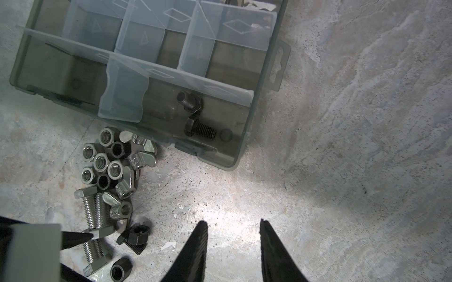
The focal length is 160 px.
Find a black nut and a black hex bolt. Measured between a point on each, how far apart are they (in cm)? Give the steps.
Black nut: at (139, 235), depth ≈ 18.5 cm
Black hex bolt: at (195, 127), depth ≈ 17.8 cm
Difference across the image ≈ 13.5 cm
Depth difference = 18.5 - 17.8 = 0.7 cm
Straight-line distance = √(difference across the image² + depth difference²) = √(13.5² + 0.7²) = 13.5 cm
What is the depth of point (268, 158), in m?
0.182
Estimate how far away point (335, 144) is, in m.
0.171
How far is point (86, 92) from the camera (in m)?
0.232
